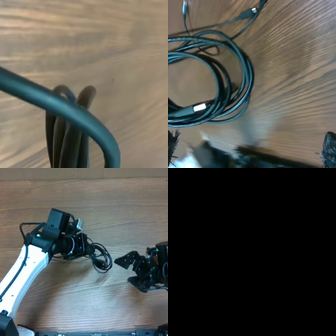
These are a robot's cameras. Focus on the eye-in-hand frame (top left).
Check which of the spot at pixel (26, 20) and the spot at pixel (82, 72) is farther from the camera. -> The spot at pixel (82, 72).
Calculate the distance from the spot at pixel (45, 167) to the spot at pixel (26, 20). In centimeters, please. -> 15.6 cm.
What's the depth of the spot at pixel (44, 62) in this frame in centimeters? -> 30.1 cm.
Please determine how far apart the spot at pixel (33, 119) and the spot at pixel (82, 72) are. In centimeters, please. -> 7.8 cm.
